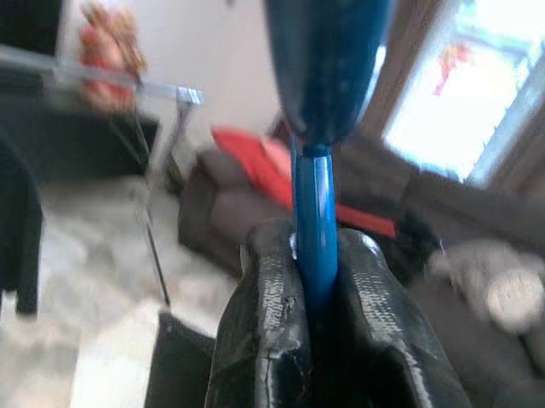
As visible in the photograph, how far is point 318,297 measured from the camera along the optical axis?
0.226 feet

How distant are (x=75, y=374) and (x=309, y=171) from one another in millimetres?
1185

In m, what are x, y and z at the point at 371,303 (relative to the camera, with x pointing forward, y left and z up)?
(0.060, -0.017, -0.018)

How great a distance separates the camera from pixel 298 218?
74mm

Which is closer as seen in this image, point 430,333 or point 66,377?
point 430,333

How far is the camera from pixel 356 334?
2.30 inches

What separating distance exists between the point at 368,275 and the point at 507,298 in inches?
59.17

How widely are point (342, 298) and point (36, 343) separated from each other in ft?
4.144

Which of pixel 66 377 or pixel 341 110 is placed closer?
pixel 341 110

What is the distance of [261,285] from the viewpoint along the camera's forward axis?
64 millimetres

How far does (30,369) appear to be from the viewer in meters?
0.954

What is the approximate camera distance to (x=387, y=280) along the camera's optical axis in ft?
0.214

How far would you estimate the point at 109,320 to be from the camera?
1181 millimetres

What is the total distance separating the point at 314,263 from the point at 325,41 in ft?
0.139

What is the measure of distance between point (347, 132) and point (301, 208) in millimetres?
18

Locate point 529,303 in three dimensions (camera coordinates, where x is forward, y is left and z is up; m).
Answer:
(1.236, -0.906, -0.361)

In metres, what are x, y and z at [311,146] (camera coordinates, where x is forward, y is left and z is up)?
(0.069, -0.007, 0.011)

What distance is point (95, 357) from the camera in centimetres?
104.6

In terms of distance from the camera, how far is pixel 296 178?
0.076 meters

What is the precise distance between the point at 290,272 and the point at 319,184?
20 millimetres

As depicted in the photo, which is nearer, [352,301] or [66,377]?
[352,301]
